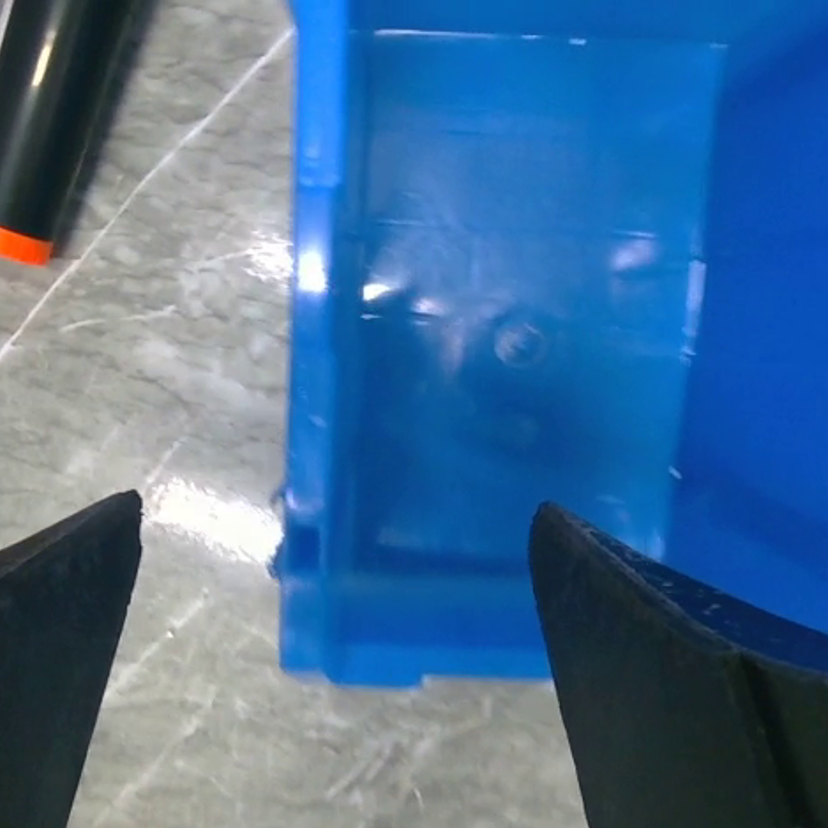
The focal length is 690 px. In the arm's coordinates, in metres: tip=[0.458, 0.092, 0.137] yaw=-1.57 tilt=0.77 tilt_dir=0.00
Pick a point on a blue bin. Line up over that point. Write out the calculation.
Blue bin: pixel (613, 242)
Going straight down, the gripper lands at: (336, 495)
Gap right in the image ≈ 0.098 m
Gap up in the image ≈ 0.076 m
Image right, in the arm's axes = (cos(yaw), sin(yaw)) = (cos(-1.57), sin(-1.57)) = (0.001, -1.000)
Image up, in the arm's axes = (-sin(yaw), cos(yaw)) = (1.000, 0.001)
Move = gap right × image right + gap up × image up = 0.098 × (0.001, -1.000) + 0.076 × (1.000, 0.001) = (0.076, -0.098) m
Goal = tip + move = (0.458, 0.092) + (0.076, -0.098) = (0.534, -0.006) m
Distance to move = √(0.076² + (-0.098)²) = 0.124 m
Lined up already (within 0.02 m)? 0.124 ≥ 0.02, so no
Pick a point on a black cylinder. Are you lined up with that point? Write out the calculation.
Black cylinder: pixel (55, 69)
Going straight down, the gripper lands at: (336, 495)
Gap right in the image ≈ -0.097 m
Gap up in the image ≈ 0.126 m
Image right, in the arm's axes = (cos(yaw), sin(yaw)) = (cos(-1.57), sin(-1.57)) = (0.001, -1.000)
Image up, in the arm's axes = (-sin(yaw), cos(yaw)) = (1.000, 0.001)
Move = gap right × image right + gap up × image up = -0.097 × (0.001, -1.000) + 0.126 × (1.000, 0.001) = (0.126, 0.097) m
Goal = tip + move = (0.458, 0.092) + (0.126, 0.097) = (0.584, 0.189) m
Distance to move = √(0.126² + 0.097²) = 0.159 m
Lined up (within 0.02 m)? 0.159 ≥ 0.02, so no
